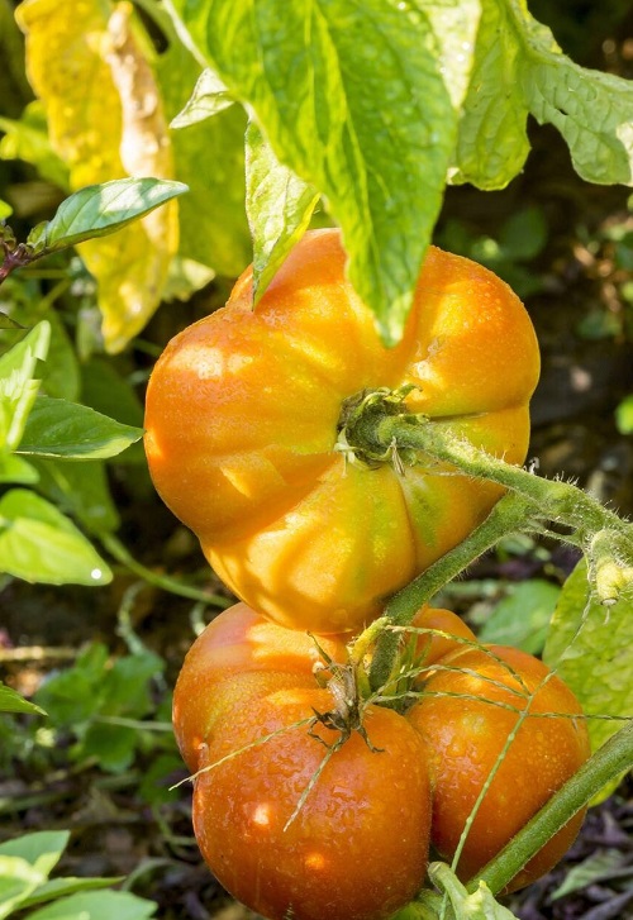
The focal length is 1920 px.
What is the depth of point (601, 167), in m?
0.52
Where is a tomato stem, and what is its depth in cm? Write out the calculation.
Location: (441, 577)
Endpoints: (370, 683), (519, 496)
Size in pixels = sqrt((519 - 370)**2 + (683 - 496)**2) = 239 px
Real size ~ 5.9 cm
Depth = focal length * real size / size in pixels = 1920 * 5.9 / 239 = 47.4 cm
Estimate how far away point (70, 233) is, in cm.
46.9
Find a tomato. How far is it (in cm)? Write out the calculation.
Location: (293, 415)
Endpoints: (201, 540), (505, 286)
Size in pixels = sqrt((505 - 201)**2 + (540 - 286)**2) = 396 px
Real size ~ 9.7 cm
Depth = focal length * real size / size in pixels = 1920 * 9.7 / 396 = 47.0 cm
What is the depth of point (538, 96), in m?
0.52
